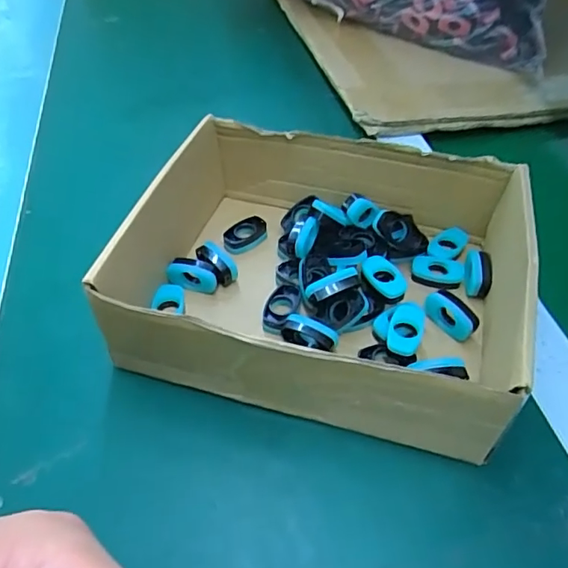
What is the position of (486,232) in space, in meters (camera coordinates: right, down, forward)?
(0.135, -0.034, 0.348)

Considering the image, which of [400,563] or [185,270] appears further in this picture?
[185,270]

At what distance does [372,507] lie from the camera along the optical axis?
24.0 centimetres

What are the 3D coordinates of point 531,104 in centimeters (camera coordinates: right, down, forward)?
(23.0, -16.8, 48.7)

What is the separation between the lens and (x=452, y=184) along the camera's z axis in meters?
0.339

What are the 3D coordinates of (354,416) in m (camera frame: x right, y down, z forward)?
(0.035, 0.066, 0.259)

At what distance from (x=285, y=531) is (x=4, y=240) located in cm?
162.2

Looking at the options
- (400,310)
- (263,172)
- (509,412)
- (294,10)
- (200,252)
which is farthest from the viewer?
(294,10)

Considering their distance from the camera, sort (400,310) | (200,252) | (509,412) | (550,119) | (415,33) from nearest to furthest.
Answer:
1. (509,412)
2. (400,310)
3. (200,252)
4. (550,119)
5. (415,33)

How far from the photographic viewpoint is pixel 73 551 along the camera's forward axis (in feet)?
0.433

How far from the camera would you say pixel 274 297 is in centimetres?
32.4

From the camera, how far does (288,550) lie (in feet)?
0.750

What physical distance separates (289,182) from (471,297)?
150 millimetres

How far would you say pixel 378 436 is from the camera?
264 millimetres

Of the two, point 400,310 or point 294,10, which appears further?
point 294,10

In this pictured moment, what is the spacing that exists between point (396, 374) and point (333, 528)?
0.251ft

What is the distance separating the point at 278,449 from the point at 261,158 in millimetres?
205

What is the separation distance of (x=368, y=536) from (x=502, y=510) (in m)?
0.065

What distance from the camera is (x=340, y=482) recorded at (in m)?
0.249

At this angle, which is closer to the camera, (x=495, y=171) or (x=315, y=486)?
(x=315, y=486)

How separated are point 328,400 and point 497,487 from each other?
0.090 m

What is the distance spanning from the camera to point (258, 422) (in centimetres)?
27.2

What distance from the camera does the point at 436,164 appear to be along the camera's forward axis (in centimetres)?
33.2
